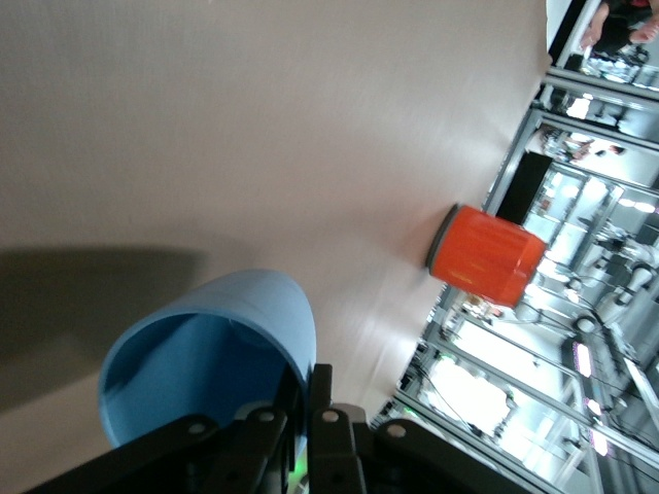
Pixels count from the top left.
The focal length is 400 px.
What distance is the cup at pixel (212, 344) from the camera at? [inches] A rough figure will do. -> Around 8 inches
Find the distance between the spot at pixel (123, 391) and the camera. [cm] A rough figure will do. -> Around 15 centimeters
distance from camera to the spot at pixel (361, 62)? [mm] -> Around 295 millimeters
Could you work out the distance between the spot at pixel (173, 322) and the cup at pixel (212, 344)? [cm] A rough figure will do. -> Around 4 centimeters
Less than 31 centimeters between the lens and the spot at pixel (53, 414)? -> Yes
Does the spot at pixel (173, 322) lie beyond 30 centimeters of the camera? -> No
